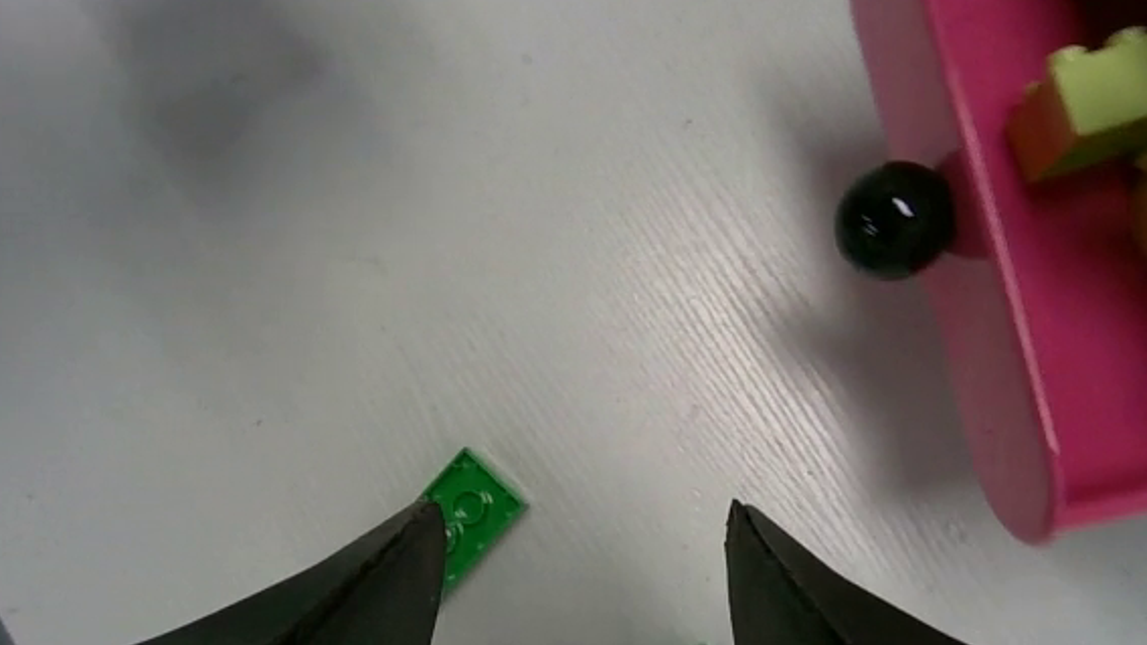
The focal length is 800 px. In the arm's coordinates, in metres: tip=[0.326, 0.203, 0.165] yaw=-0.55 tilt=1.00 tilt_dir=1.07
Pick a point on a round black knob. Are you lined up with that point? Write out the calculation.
Round black knob: pixel (897, 211)
Where the gripper would land if lowered straight down: (629, 523)
Gap right in the image ~ 0.073 m
Gap up in the image ~ 0.078 m
Image right, in the arm's axes = (cos(yaw), sin(yaw)) = (cos(-0.55), sin(-0.55)) = (0.853, -0.523)
Image up, in the arm's axes = (-sin(yaw), cos(yaw)) = (0.523, 0.853)
Move = gap right * image right + gap up * image up = 0.073 * (0.853, -0.523) + 0.078 * (0.523, 0.853) = (0.103, 0.028) m
Goal = tip + move = (0.326, 0.203) + (0.103, 0.028) = (0.429, 0.231) m
Distance to move = sqrt(0.103**2 + 0.028**2) = 0.107 m
Lined up (within 0.02 m)? 0.107 >= 0.02, so no
